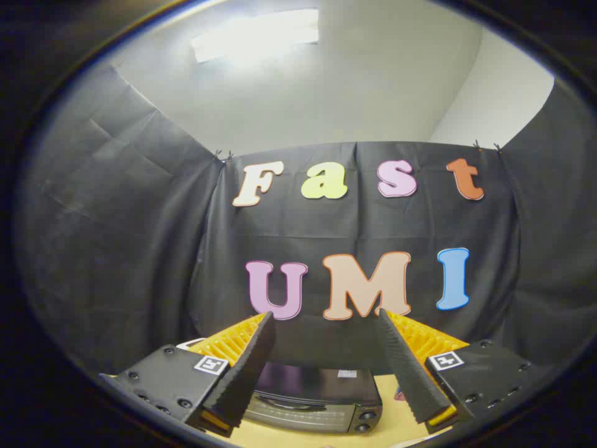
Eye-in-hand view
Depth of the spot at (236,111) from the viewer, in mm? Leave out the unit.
2363
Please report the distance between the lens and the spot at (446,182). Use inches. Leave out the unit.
32.8
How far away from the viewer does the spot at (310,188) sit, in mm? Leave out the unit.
1041
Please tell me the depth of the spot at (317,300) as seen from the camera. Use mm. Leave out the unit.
786
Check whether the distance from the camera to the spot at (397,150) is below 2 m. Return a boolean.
True
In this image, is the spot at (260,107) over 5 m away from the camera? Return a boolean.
False
